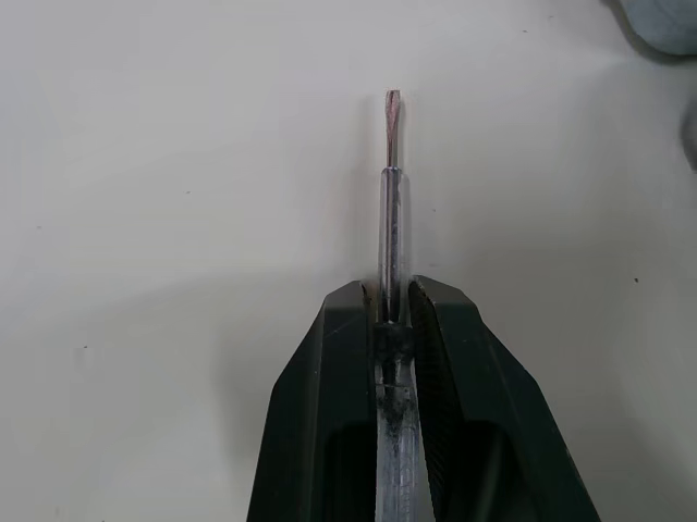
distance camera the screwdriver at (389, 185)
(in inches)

4 inches

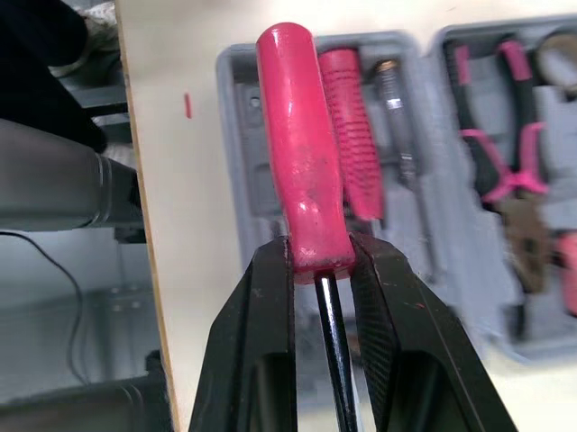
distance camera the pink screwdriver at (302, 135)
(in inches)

4 inches

